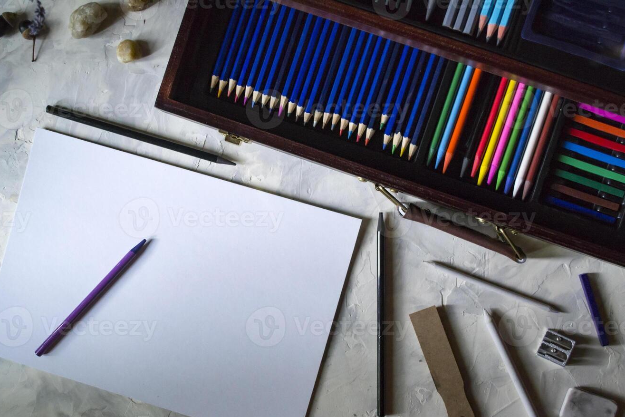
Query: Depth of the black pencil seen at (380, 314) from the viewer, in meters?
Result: 0.573 m.
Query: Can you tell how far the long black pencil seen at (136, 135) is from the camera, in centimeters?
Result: 58.2 cm.
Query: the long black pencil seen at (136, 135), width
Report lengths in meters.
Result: 0.007 m.
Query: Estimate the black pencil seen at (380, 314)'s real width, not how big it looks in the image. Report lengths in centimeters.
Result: 0.6 cm.
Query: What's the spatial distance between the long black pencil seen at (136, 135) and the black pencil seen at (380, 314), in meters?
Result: 0.267 m.
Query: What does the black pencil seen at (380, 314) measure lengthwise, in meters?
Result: 0.177 m.
